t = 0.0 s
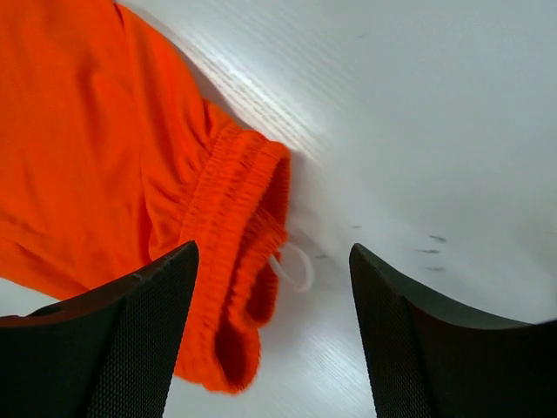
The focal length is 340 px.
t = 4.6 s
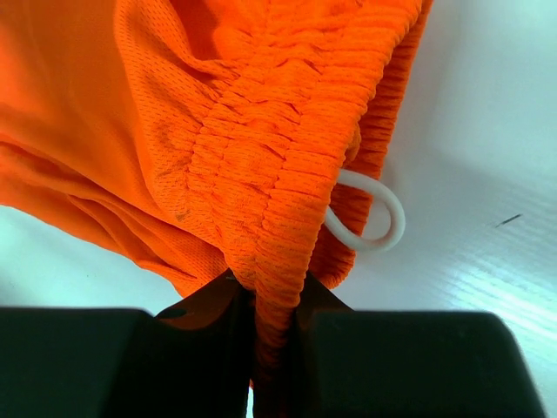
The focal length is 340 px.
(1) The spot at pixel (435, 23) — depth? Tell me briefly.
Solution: About 5.1 inches from the camera.
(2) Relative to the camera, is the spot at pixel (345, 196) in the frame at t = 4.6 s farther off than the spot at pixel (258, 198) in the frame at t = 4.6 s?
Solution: yes
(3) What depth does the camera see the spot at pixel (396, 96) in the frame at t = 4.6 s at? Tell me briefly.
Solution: Somewhere near 5.6 inches.
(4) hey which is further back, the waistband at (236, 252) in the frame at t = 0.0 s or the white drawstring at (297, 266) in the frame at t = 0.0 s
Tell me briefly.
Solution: Farther: the white drawstring
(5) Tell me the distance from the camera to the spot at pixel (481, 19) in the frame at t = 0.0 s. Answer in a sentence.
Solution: The depth is 9.1 inches.
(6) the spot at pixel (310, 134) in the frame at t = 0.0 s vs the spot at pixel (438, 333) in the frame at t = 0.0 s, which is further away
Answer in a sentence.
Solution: The spot at pixel (310, 134) in the frame at t = 0.0 s is the farther one.
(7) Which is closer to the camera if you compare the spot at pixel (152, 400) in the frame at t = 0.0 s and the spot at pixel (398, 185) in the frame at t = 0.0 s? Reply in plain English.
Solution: The spot at pixel (152, 400) in the frame at t = 0.0 s, by the look of it.
